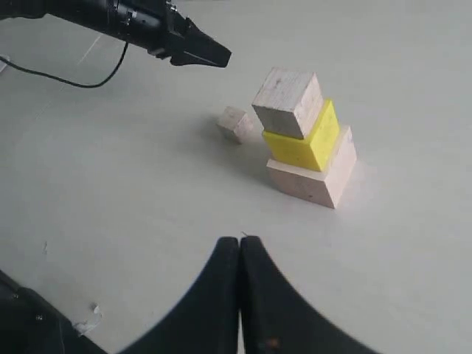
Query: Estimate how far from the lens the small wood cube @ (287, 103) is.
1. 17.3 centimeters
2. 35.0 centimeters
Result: 2.
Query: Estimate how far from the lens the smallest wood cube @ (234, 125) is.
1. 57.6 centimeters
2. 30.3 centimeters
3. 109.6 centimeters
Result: 1.
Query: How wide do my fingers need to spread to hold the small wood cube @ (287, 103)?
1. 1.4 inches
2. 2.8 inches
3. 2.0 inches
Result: 2.
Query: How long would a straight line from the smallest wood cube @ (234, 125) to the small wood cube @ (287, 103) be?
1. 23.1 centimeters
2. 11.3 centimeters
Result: 1.
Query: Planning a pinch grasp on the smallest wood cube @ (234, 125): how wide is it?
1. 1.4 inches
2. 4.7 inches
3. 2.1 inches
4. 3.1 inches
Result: 3.
